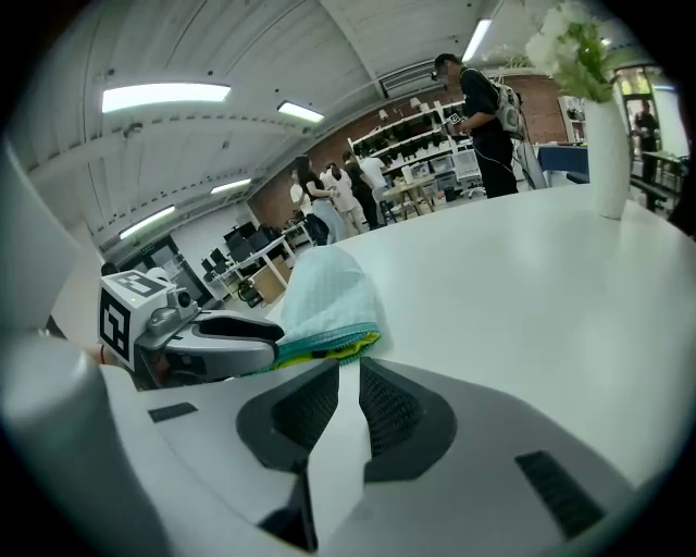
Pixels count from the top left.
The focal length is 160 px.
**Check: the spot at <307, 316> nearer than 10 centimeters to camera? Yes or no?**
no

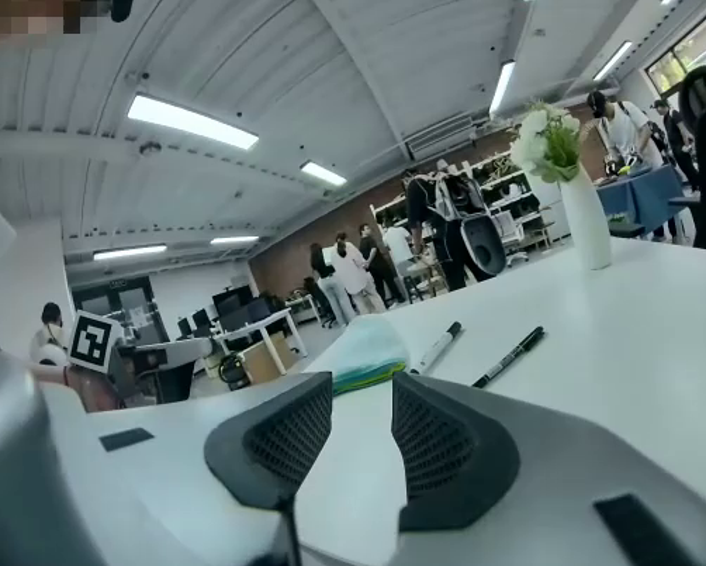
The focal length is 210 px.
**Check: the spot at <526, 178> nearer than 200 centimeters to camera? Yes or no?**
no

